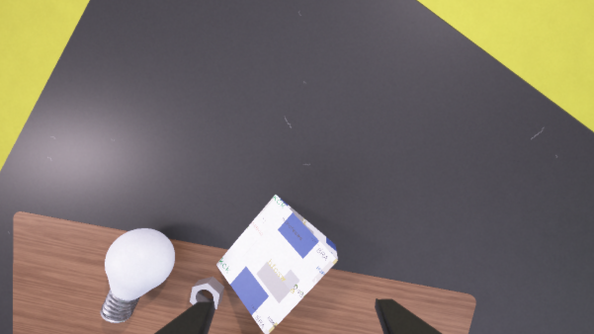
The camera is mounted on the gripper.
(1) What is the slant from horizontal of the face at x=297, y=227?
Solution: 26 deg
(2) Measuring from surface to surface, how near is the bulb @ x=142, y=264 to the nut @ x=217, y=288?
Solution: 2.4 cm
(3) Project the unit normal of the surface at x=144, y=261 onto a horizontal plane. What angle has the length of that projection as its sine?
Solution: 42 deg
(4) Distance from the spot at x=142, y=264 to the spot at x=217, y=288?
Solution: 7.0 cm
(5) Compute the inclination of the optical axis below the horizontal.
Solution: 83 deg
